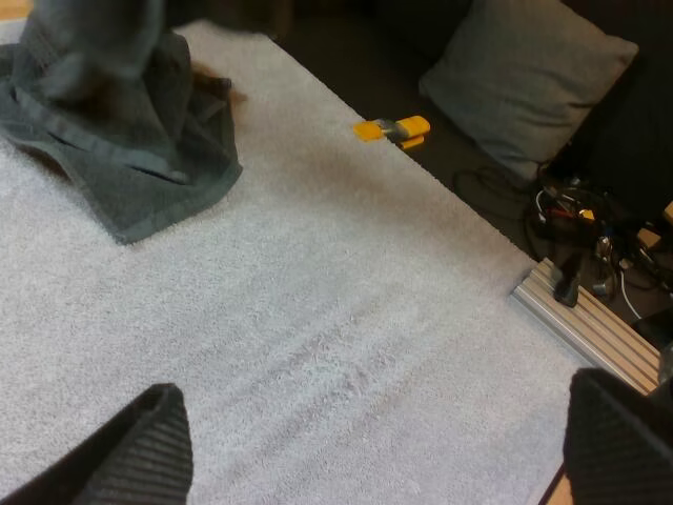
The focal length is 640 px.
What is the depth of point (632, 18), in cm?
121.1
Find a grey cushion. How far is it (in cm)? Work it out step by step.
Position in the image: (524, 68)
Opposite edges: (464, 21), (584, 117)
Span in the image = sqrt((584 - 464)^2 + (117 - 21)^2) = 154 px
Physical span: about 32.2 cm
Depth = focal length * physical span / span in the image = 640 * 32.2 / 154 = 133.8 cm
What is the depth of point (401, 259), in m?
0.63
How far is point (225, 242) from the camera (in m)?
0.55
